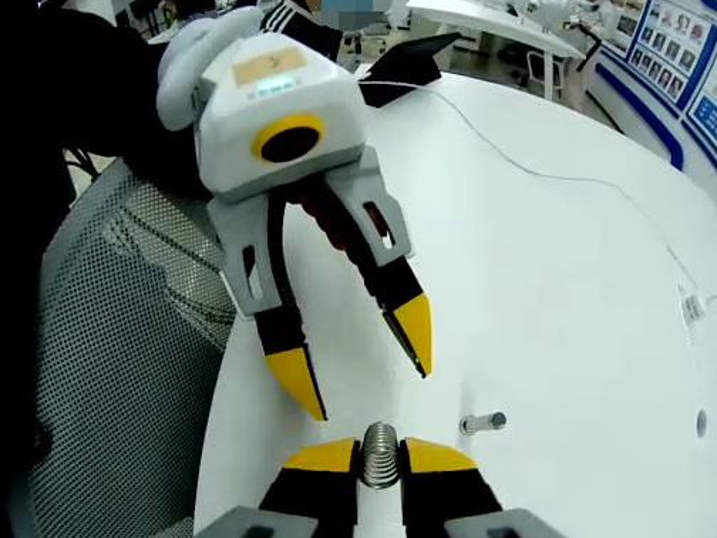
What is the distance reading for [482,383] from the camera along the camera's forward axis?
21.8 centimetres

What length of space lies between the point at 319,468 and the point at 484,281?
24.0cm

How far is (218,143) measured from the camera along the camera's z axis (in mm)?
92

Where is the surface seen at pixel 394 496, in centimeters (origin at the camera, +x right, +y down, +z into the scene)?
(2.4, 16.7, 17.5)

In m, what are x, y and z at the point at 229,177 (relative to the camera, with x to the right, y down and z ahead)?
(-0.051, -0.037, 0.107)

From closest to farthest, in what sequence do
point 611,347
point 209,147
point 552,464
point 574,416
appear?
point 209,147
point 552,464
point 574,416
point 611,347

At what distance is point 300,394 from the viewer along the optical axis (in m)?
0.141

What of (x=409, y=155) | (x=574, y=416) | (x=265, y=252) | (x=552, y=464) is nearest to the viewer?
(x=265, y=252)

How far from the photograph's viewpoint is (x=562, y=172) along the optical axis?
365mm

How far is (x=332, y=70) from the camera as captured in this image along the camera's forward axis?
9.3 cm

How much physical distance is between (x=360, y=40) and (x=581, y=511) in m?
2.928

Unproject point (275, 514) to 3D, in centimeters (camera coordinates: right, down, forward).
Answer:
(-2.0, 5.3, 4.8)

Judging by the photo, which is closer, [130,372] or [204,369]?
[130,372]

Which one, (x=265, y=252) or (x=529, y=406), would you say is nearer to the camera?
(x=265, y=252)

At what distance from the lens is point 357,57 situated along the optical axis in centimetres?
222.3

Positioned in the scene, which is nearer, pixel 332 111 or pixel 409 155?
pixel 332 111

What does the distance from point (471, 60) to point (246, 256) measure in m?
3.314

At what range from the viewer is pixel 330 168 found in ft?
0.469

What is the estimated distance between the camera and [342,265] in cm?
28.0

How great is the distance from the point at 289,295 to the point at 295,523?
0.116 m

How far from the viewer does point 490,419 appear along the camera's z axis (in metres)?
0.154

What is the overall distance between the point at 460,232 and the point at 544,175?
0.639 ft

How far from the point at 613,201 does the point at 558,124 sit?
21.4cm
